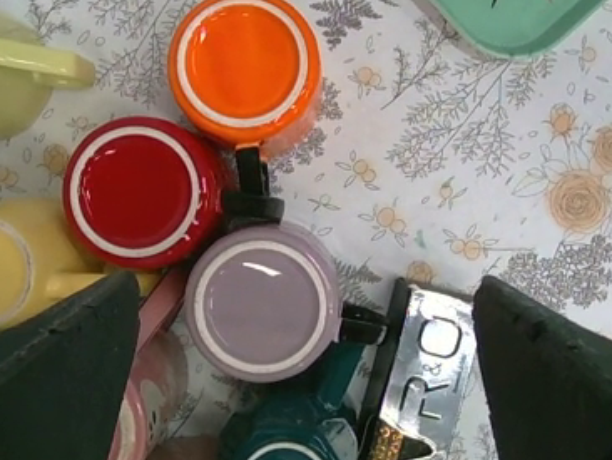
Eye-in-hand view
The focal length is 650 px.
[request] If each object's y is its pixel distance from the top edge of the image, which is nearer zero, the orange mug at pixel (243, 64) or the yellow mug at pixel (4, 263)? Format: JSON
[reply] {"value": "the orange mug"}
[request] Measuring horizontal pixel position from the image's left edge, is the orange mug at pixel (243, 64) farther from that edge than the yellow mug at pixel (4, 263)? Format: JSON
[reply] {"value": "yes"}
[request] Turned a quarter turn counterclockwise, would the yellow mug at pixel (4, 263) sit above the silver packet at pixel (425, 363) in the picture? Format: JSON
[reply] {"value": "no"}
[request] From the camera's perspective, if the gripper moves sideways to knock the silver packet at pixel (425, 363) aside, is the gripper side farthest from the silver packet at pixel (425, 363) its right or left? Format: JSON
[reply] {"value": "left"}
